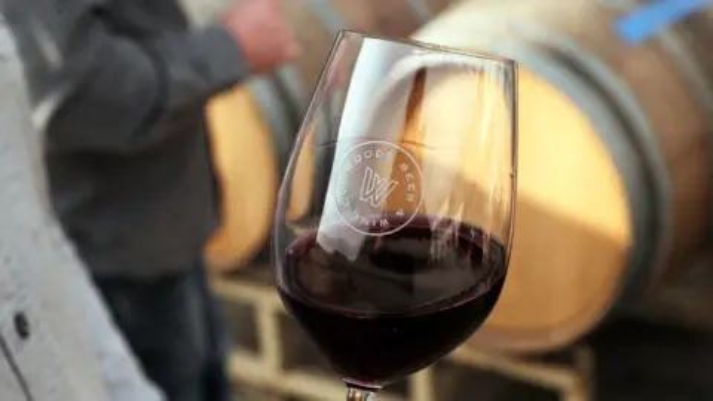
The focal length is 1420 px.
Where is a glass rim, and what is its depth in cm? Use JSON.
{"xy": [430, 46], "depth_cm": 51.4}
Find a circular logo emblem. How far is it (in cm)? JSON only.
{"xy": [378, 187], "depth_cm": 51.2}
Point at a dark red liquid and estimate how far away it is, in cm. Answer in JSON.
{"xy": [392, 293], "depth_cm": 51.2}
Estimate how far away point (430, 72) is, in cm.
51.5
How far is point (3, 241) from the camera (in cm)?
62.0
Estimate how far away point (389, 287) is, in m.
0.51
